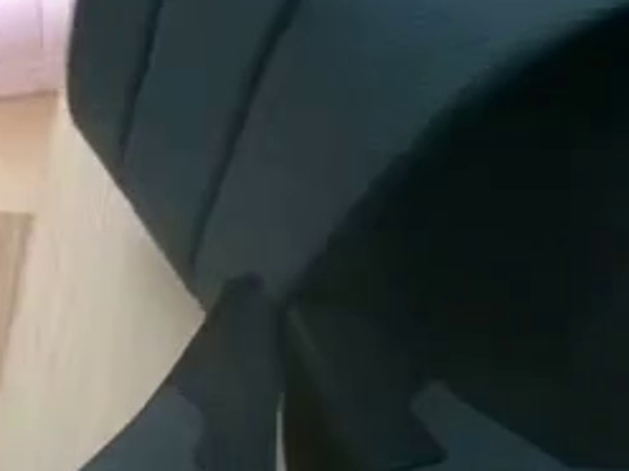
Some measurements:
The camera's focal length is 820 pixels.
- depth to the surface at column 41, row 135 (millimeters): 360
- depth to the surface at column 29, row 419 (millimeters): 301
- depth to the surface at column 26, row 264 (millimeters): 331
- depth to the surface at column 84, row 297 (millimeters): 324
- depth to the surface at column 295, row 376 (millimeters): 86
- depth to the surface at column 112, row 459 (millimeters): 62
